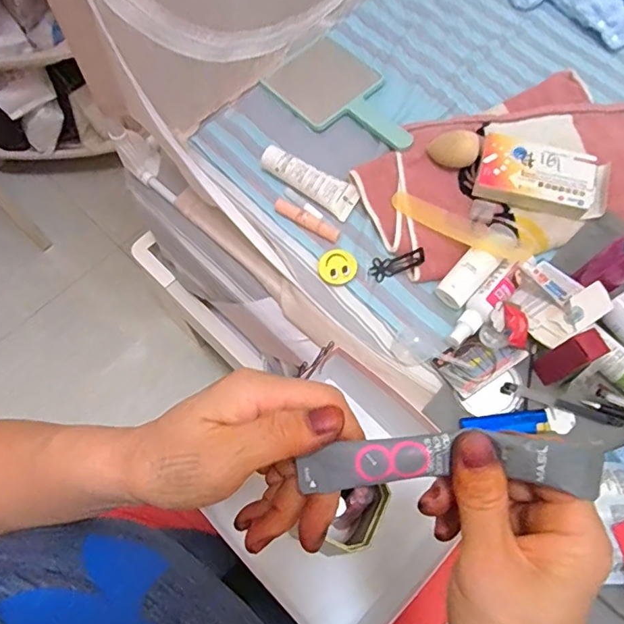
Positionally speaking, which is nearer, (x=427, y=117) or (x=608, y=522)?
(x=608, y=522)

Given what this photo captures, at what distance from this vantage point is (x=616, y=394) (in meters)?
0.502

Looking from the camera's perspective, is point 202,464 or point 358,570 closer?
point 202,464

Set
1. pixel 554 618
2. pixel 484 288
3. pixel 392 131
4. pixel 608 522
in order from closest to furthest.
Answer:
pixel 554 618
pixel 608 522
pixel 484 288
pixel 392 131

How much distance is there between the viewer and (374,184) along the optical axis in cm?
60.4

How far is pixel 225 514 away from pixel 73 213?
36.00 inches

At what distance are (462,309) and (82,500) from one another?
0.412m

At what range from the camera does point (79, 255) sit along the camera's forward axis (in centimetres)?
116.1

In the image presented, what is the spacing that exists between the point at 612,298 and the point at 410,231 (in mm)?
221

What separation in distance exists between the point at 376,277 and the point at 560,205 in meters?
0.213

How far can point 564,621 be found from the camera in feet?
0.669

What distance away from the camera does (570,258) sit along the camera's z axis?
575 millimetres

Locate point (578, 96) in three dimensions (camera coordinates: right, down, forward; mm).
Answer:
(331, -266, 655)

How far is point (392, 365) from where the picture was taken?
0.535 m

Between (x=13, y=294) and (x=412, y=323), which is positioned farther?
(x=13, y=294)

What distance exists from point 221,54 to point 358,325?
0.380 metres

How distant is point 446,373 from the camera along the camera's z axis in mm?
526

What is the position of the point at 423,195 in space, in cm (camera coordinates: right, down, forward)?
(12.7, -13.2, 59.4)

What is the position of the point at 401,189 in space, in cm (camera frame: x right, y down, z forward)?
(10.3, -14.0, 59.9)

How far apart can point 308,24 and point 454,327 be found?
1.595ft

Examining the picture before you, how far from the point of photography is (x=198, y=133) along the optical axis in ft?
2.149

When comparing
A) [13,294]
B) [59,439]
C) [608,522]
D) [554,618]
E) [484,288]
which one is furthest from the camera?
[13,294]

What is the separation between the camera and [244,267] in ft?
1.972
